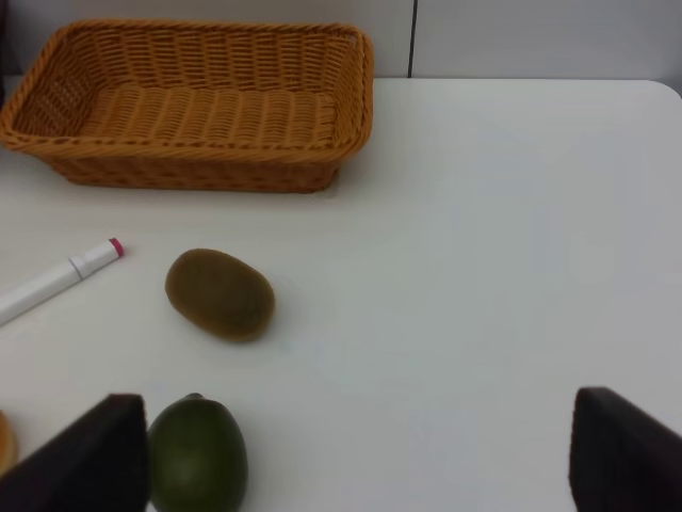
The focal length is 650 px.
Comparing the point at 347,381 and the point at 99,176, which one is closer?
the point at 347,381

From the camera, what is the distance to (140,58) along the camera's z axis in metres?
0.628

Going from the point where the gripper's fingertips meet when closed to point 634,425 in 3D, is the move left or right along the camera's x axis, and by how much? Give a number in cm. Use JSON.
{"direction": "right", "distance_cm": 4.2}

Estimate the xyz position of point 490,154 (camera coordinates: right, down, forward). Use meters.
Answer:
(0.134, -0.093, 0.591)

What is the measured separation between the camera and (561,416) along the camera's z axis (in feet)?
1.367

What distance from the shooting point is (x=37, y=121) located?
544mm

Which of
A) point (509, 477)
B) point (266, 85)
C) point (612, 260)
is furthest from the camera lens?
point (266, 85)

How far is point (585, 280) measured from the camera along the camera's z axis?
49.4 centimetres

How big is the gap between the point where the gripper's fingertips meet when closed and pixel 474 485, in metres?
0.295

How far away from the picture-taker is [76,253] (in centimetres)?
50.1

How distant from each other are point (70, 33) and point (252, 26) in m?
0.165

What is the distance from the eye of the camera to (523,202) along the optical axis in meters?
0.550

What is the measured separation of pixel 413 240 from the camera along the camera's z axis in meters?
0.518

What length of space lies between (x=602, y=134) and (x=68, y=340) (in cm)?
49.2

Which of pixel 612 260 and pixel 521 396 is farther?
pixel 612 260

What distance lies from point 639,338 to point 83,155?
0.419 m

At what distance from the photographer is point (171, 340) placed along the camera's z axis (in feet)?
1.477

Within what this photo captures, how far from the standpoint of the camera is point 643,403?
16.69 inches

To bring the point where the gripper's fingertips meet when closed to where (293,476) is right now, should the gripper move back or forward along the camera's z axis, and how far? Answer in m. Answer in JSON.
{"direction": "forward", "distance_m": 0.268}

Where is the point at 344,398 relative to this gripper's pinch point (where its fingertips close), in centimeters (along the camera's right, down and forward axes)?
(-0.2, 6.2, 30.2)

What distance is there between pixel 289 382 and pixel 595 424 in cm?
33.5

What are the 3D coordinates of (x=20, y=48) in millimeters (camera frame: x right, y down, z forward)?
(-326, -211, 663)

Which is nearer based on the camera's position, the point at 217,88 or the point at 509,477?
the point at 509,477

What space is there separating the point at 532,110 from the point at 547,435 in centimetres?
34.7

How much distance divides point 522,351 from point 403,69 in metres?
0.343

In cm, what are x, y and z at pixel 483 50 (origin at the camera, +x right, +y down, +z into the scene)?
(13.8, -20.4, 64.6)

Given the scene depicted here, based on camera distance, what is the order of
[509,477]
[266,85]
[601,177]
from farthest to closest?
[266,85], [601,177], [509,477]
